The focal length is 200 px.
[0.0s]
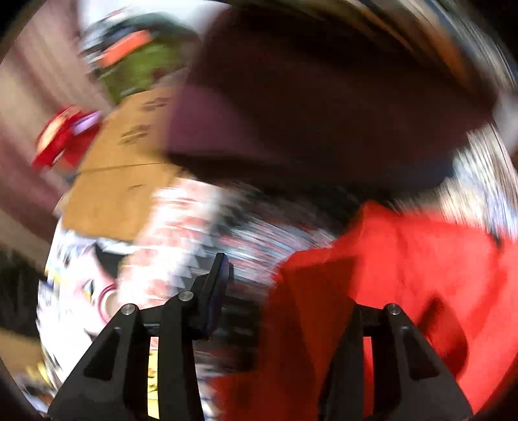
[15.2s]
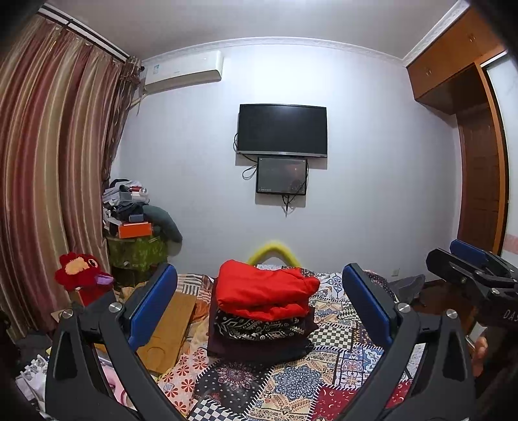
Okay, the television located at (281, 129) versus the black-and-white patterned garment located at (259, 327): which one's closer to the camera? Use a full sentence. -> For the television located at (281, 129) versus the black-and-white patterned garment located at (259, 327), closer to the camera is the black-and-white patterned garment.
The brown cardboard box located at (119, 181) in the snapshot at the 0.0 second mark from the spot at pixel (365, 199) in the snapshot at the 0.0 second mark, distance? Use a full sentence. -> Measured in 3D, the distance from the brown cardboard box located at (119, 181) in the snapshot at the 0.0 second mark to the spot at pixel (365, 199) in the snapshot at the 0.0 second mark is 44.0cm.
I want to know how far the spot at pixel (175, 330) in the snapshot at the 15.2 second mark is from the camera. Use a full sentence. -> The z-distance from the camera to the spot at pixel (175, 330) in the snapshot at the 15.2 second mark is 63.1cm.
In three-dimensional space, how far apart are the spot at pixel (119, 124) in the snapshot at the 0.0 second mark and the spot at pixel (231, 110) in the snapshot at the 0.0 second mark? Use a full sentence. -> As the crow flies, the spot at pixel (119, 124) in the snapshot at the 0.0 second mark to the spot at pixel (231, 110) in the snapshot at the 0.0 second mark is 59.2cm.
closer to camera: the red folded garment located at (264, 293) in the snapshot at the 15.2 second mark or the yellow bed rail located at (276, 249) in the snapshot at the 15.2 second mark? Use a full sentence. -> Between the red folded garment located at (264, 293) in the snapshot at the 15.2 second mark and the yellow bed rail located at (276, 249) in the snapshot at the 15.2 second mark, the lens is nearest to the red folded garment.
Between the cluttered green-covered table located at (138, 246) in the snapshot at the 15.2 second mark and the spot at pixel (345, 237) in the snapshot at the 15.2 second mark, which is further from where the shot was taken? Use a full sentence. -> As for the spot at pixel (345, 237) in the snapshot at the 15.2 second mark and the cluttered green-covered table located at (138, 246) in the snapshot at the 15.2 second mark, the farther away is the spot at pixel (345, 237) in the snapshot at the 15.2 second mark.
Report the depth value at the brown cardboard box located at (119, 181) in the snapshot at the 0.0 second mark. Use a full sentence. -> Seen from the camera, the brown cardboard box located at (119, 181) in the snapshot at the 0.0 second mark lies at a depth of 34.7cm.
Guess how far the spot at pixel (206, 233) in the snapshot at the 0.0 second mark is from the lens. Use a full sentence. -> The estimated depth of the spot at pixel (206, 233) in the snapshot at the 0.0 second mark from the camera is 15.3cm.
